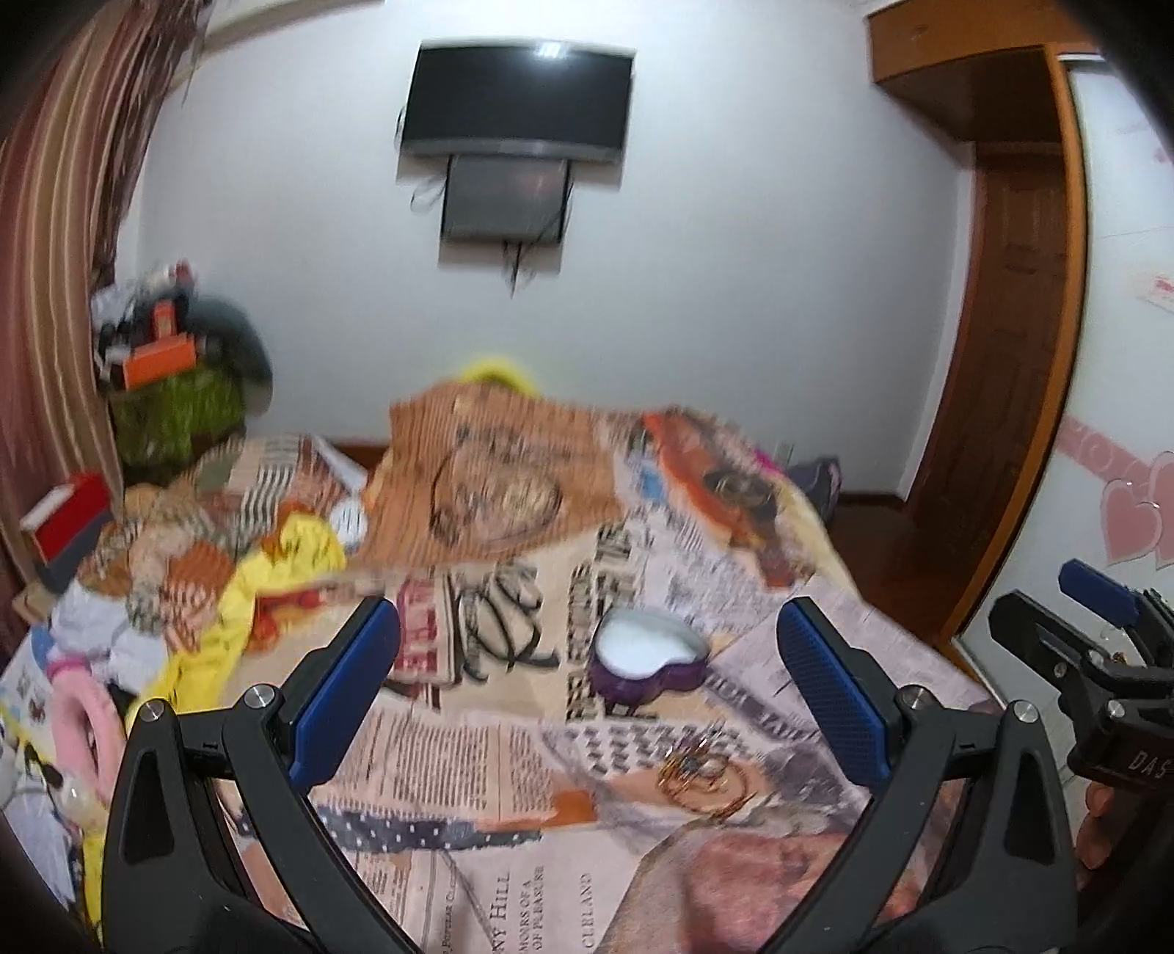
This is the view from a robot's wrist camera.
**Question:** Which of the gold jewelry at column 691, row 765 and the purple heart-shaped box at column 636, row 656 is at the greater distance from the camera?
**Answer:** Of the gold jewelry at column 691, row 765 and the purple heart-shaped box at column 636, row 656, the one farther from the camera is the purple heart-shaped box.

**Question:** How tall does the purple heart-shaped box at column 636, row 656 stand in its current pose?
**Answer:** As it sits, the purple heart-shaped box at column 636, row 656 is 32 millimetres tall.

